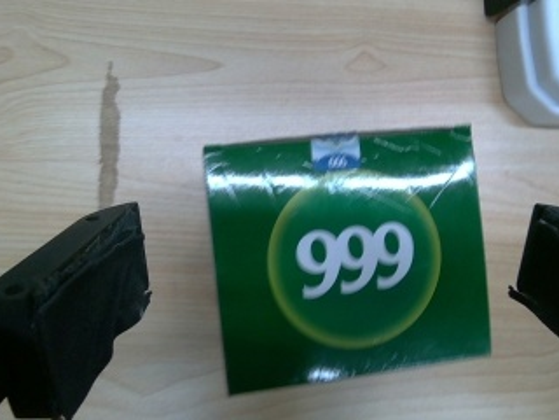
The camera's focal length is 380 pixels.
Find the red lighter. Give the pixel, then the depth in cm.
I don't see any red lighter in this image.
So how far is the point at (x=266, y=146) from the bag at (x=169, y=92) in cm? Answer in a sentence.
I can't find the bag in this picture.
